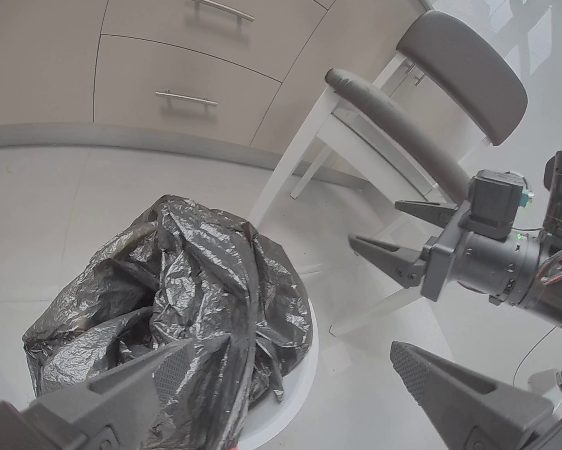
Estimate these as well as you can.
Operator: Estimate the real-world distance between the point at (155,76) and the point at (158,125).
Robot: 13.5 cm
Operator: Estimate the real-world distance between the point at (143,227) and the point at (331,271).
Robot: 58.0 cm
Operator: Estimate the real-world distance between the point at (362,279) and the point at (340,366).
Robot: 33.8 cm
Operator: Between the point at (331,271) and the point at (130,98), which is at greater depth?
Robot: the point at (331,271)
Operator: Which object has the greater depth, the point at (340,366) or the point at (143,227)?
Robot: the point at (340,366)
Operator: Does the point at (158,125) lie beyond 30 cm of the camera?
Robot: yes
